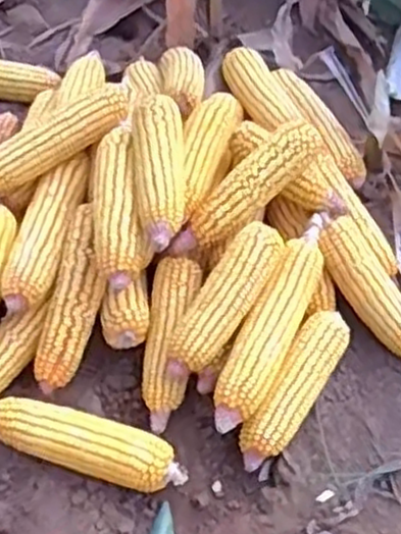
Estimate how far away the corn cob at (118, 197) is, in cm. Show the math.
Endpoints: (103, 136), (127, 285)
Real size ≈ 15.8 cm
Apparent size = √((127 − 103)² + (285 − 136)²) = 151 px
Focal length ≈ 760 px
Depth = focal length × real size / apparent size = 760 × 15.8 / 151 = 79.5 cm
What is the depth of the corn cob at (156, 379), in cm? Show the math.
Endpoints: (181, 257), (154, 433)
Real size ≈ 18.7 cm
Apparent size = √((181 − 154)² + (433 − 257)²) = 178 px
Depth = focal length × real size / apparent size = 760 × 18.7 / 178 = 79.8 cm
